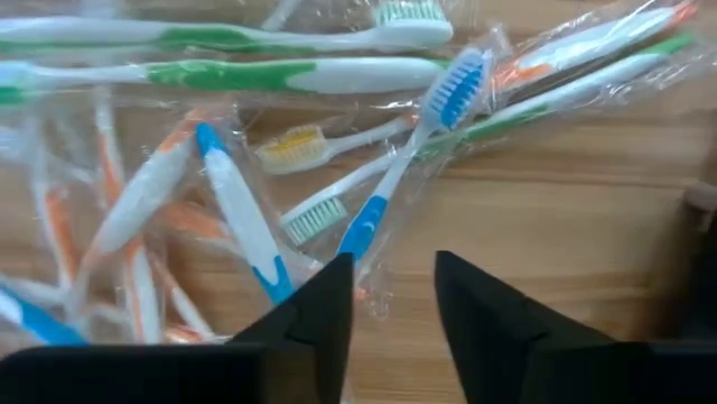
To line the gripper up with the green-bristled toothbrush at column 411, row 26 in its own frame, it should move 1 cm to the right and 7 cm up.
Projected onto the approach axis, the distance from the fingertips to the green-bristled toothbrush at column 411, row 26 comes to 7 cm.
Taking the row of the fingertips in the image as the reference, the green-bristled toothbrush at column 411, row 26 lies above it.
